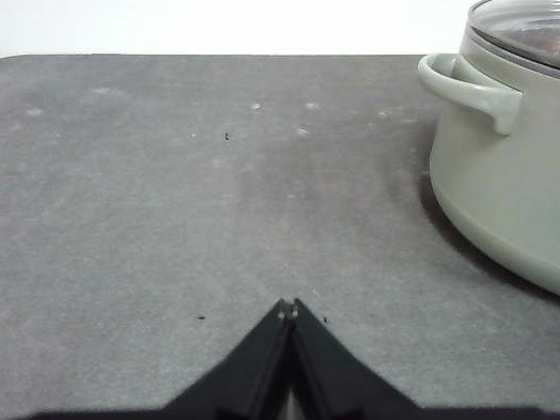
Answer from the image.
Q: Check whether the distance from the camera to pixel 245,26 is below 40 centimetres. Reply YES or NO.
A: NO.
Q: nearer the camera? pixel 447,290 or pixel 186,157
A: Pixel 447,290 sits closer.
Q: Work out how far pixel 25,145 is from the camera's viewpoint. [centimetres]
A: About 46.4 centimetres from the camera.
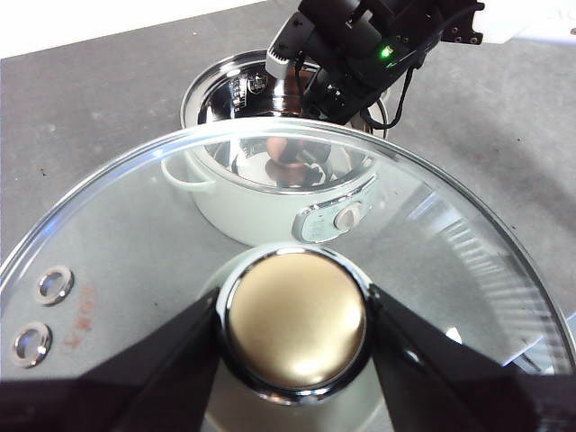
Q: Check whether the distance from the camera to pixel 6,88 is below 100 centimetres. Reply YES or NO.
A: YES.
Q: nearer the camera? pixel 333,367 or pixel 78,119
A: Pixel 333,367 sits closer.
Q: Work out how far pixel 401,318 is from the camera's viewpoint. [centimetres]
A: About 10.4 centimetres from the camera.
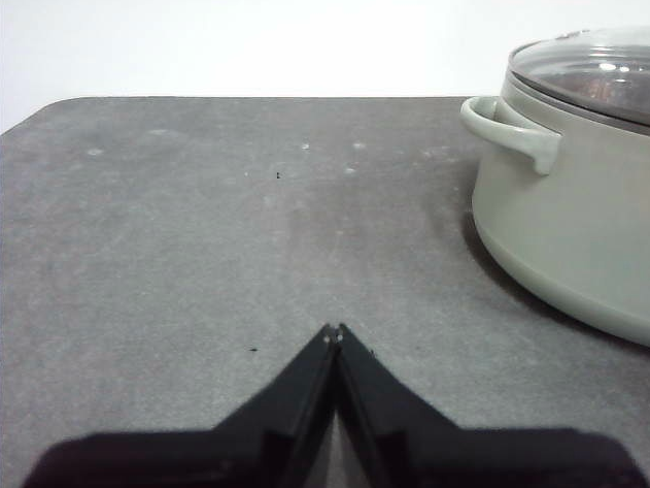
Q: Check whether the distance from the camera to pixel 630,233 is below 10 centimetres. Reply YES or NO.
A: NO.
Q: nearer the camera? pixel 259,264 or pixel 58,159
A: Pixel 259,264 sits closer.
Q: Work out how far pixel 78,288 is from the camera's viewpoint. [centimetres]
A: About 33.5 centimetres from the camera.
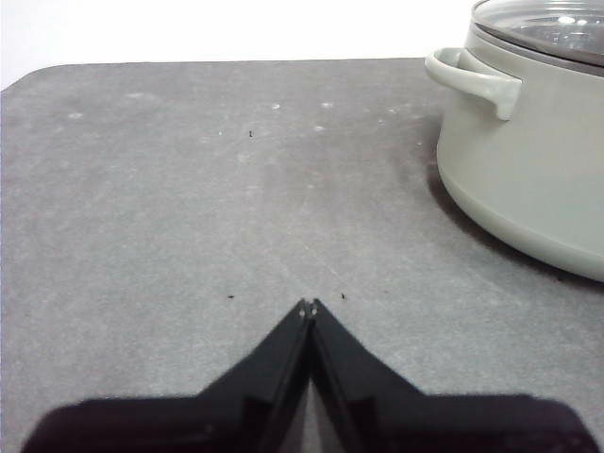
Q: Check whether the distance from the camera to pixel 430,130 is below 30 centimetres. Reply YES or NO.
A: NO.
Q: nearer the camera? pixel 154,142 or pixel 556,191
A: Pixel 556,191 sits closer.
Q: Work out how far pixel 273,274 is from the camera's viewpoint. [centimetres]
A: About 29.2 centimetres from the camera.
